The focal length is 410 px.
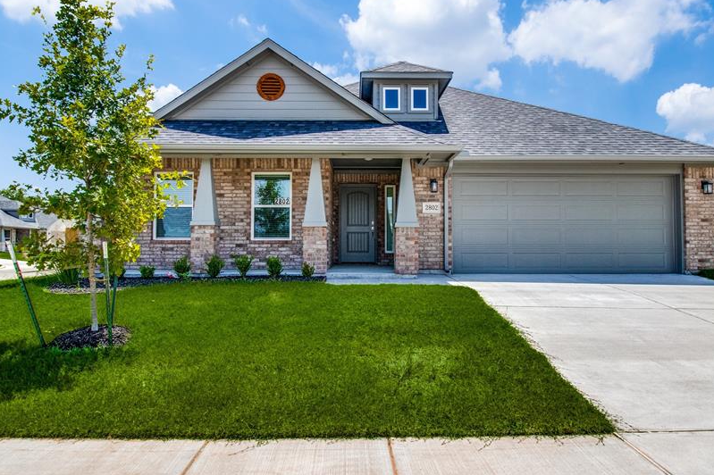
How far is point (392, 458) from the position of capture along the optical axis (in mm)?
2860

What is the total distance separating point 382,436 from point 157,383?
7.43ft

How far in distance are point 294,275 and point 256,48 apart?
6.16 metres

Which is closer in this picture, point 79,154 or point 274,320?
point 79,154

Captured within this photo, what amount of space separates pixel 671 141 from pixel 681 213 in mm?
2107

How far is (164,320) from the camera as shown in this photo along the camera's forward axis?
5976 millimetres

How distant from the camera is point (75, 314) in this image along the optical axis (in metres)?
6.41

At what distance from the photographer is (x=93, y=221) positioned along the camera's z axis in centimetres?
535

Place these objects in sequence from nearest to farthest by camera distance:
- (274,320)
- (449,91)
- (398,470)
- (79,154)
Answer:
(398,470) → (79,154) → (274,320) → (449,91)

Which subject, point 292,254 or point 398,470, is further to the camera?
point 292,254

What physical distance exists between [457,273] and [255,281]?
203 inches

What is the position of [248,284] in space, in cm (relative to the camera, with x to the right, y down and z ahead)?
(-227, 97, 863)

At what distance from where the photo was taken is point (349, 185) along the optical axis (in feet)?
40.4

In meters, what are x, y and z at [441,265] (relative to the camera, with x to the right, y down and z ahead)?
(2.23, 0.73, 10.87)

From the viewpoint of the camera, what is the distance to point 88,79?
16.3ft

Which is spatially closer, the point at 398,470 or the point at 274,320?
the point at 398,470

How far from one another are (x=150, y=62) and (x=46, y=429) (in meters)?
4.27

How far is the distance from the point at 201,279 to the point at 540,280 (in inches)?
309

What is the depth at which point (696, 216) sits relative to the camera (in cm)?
1088

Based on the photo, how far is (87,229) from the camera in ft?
17.3

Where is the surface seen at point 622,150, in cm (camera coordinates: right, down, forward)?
(696, -230, 1075)

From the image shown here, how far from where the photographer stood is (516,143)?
440 inches

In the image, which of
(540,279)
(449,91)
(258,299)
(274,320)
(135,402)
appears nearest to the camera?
(135,402)
